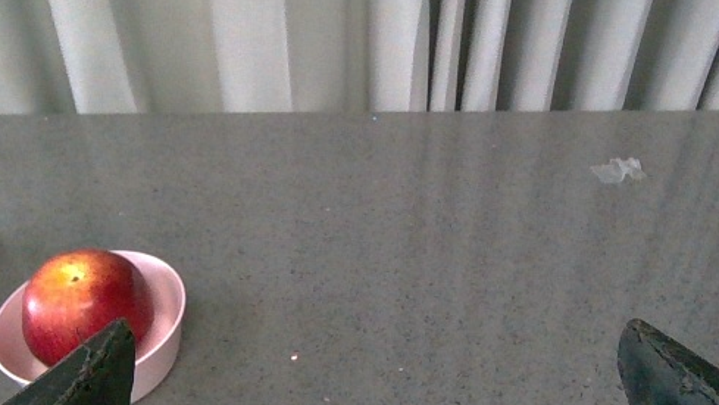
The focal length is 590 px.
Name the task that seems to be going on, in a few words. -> Possibly picking up or placing the red fruit
Question for the scene: gripper goes 4 inches ahead in its facing direction — is the apple located at (81, 301) still beyond it? Yes or no? -> yes
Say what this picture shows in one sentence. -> A shiny red apple-like fruit sits in a pink bowl on a gray speckled surface, with the dark tips of a gripper at the bottom and a pale curtain behind.
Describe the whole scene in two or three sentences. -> A gray speckled tabletop fills most of the view, with a pink bowl holding a red apple-like fruit at the lower left and a small whitish, translucent scrap toward the upper right. Two dark, textured gripper fingers reach in from the bottom corners, the left one in front of the bowl. Pale pleated curtains hang along the back.
How much left-right adjustment before the fingers are lined up with the bowl located at (165, 320)? [inches] -> left 5
From the tips of the fingers, how far forward along the approach axis is the bowl located at (165, 320)? [inches] -> 9
